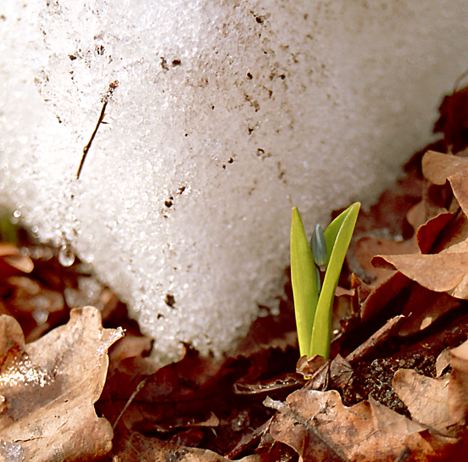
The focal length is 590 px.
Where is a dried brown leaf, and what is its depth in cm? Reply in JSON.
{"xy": [344, 430], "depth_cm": 20.0}
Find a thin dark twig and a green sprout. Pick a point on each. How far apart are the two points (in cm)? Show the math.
Thin dark twig: at (97, 124), depth ~ 27.3 cm
Green sprout: at (318, 276), depth ~ 24.5 cm
Difference in the image plane ~ 12.0 cm
Depth difference = 27.3 - 24.5 = 2.8 cm
Total distance = sqrt(difference in the image plane**2 + depth difference**2) = sqrt(12.0**2 + 2.8**2) = 12.3 cm
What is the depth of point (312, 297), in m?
0.24
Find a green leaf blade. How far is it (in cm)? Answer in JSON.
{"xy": [331, 277], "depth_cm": 23.1}
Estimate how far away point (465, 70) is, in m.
0.28
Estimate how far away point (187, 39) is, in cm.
26.7
